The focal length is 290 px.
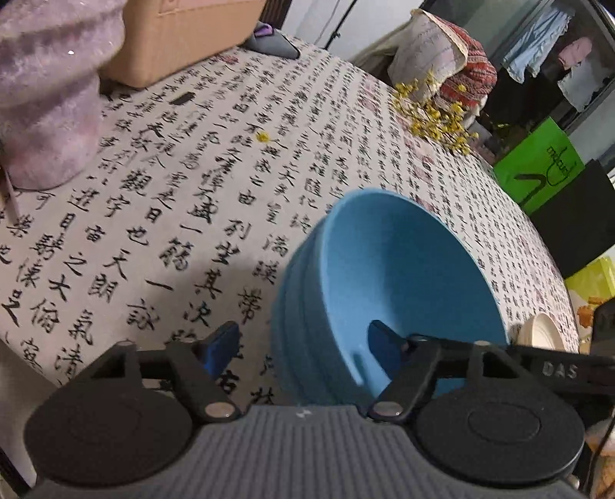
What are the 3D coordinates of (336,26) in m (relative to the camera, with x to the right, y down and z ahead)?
(0.189, -1.414, 1.353)

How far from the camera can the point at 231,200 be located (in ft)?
0.820

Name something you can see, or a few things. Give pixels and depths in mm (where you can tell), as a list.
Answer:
- cream plate [543,336]: 366 mm
- purple vase [46,96]
- calligraphy-print tablecloth [173,200]: 224 mm

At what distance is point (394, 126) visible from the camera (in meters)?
0.510

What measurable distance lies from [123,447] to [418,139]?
24.62 inches

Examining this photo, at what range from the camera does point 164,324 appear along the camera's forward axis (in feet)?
0.575

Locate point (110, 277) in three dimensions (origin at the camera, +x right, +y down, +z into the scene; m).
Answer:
(-0.140, 0.016, 0.171)

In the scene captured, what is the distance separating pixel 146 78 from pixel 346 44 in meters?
1.729

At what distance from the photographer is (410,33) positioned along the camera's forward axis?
0.885 meters

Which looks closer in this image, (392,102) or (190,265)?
(190,265)

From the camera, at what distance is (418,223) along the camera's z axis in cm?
18.3

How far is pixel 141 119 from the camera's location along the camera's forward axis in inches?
9.75

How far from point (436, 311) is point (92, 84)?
0.320 metres

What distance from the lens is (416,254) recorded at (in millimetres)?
191

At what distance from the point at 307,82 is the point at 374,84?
0.263 meters

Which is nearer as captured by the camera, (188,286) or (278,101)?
(188,286)

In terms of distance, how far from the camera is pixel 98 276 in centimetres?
16.7

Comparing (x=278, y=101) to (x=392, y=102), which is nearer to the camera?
(x=278, y=101)
